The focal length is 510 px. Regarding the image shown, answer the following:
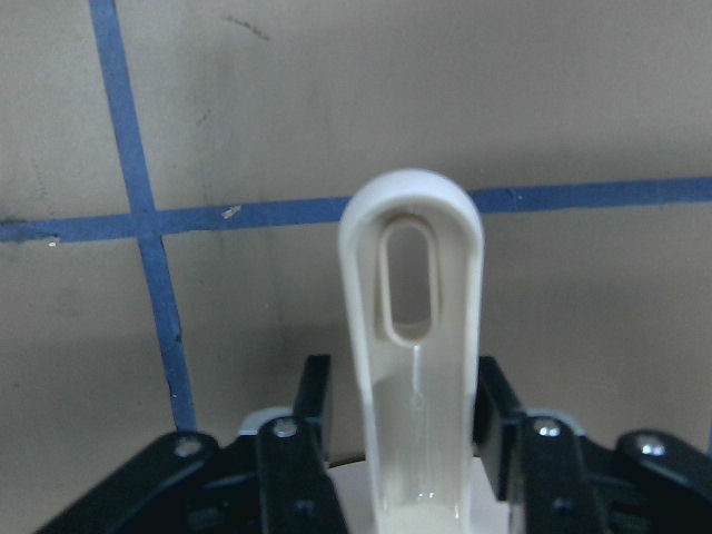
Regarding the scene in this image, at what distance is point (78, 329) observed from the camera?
21.6 centimetres

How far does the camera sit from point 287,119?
19.4 centimetres

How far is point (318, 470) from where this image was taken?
3.58 inches

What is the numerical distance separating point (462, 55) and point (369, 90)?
0.04 meters

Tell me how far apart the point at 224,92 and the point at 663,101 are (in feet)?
0.53

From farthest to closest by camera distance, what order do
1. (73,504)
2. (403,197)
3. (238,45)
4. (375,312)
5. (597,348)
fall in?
(597,348) > (238,45) > (375,312) > (403,197) > (73,504)

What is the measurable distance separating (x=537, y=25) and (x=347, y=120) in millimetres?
76

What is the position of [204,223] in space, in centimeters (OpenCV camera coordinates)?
(-6.2, -1.7, 20.4)

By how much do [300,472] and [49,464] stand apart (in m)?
0.20

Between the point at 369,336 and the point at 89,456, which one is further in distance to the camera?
the point at 89,456

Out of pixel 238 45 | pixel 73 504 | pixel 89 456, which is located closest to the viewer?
pixel 73 504

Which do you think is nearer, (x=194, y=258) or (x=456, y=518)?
(x=456, y=518)

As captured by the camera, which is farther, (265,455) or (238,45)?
(238,45)

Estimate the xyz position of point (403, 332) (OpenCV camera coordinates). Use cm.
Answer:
(1.2, 2.0, 15.1)

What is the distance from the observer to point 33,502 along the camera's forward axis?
236mm

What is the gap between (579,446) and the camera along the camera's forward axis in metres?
0.10

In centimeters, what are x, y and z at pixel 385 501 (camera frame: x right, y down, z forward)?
(0.8, 7.6, 16.7)

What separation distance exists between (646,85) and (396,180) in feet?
0.40

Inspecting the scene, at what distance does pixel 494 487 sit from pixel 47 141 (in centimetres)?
19.9

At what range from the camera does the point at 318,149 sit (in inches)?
7.71

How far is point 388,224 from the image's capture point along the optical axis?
0.443 ft

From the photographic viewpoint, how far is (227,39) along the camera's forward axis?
188 mm

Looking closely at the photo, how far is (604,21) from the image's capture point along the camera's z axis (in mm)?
182
